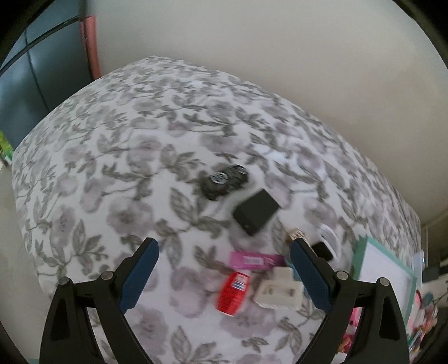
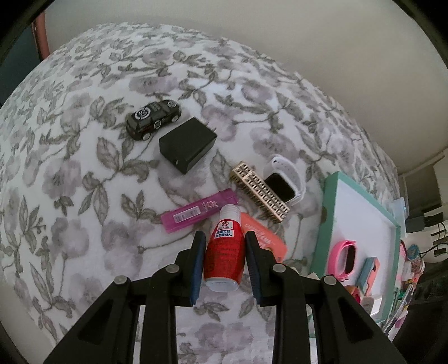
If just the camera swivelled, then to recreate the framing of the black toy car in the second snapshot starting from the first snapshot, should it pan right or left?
right
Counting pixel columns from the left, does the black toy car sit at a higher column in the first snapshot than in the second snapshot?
yes
